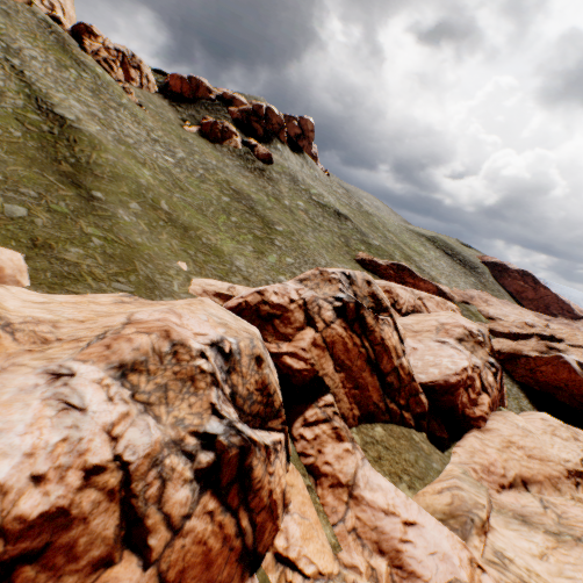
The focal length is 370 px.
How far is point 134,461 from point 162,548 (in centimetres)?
251

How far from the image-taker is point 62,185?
28514mm

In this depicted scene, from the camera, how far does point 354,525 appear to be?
56.1ft

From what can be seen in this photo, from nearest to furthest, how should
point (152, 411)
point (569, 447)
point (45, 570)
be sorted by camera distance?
point (45, 570), point (152, 411), point (569, 447)

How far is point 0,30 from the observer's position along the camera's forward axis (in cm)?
4074

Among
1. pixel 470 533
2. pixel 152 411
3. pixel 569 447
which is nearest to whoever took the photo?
pixel 152 411

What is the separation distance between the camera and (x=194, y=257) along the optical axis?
31.3 meters

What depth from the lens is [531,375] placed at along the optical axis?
43689mm

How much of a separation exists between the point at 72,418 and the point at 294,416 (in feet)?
44.2

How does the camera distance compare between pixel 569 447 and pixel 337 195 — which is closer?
pixel 569 447

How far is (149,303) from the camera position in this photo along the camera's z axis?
2001 cm

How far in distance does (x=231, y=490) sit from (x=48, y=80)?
43875mm

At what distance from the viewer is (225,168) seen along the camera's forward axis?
5439 centimetres

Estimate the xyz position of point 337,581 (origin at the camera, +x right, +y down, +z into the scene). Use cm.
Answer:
(192, 1205, 1461)

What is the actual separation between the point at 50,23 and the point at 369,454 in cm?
6327

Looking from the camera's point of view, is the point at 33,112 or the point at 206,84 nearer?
the point at 33,112

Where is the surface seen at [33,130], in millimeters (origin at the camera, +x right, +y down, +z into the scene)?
(-20471, -12701, 31872)

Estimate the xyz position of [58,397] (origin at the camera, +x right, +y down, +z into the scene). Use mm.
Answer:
(-6416, 2974, 10545)

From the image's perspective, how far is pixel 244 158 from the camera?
60.6m

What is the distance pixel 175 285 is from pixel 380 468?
18.3 m

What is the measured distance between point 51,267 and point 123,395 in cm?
1416

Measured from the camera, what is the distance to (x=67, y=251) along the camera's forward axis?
23.8m

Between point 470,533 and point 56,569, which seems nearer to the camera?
point 56,569
